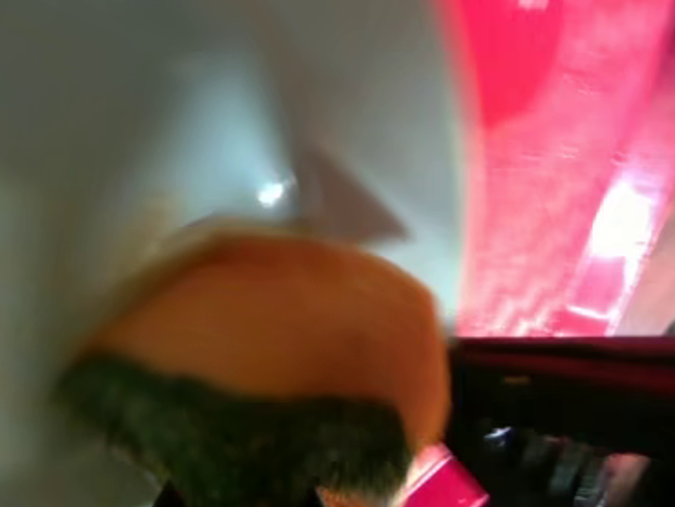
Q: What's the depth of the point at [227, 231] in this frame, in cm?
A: The point at [227, 231] sits about 8 centimetres away.
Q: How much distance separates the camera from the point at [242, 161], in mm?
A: I'd estimate 81 millimetres.
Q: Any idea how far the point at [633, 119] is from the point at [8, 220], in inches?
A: Straight line: 8 inches.
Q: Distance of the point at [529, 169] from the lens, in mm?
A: The point at [529, 169] sits about 162 millimetres away.
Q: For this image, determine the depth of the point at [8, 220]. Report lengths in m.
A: That's 0.06 metres.
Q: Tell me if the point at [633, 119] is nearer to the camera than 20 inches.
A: yes
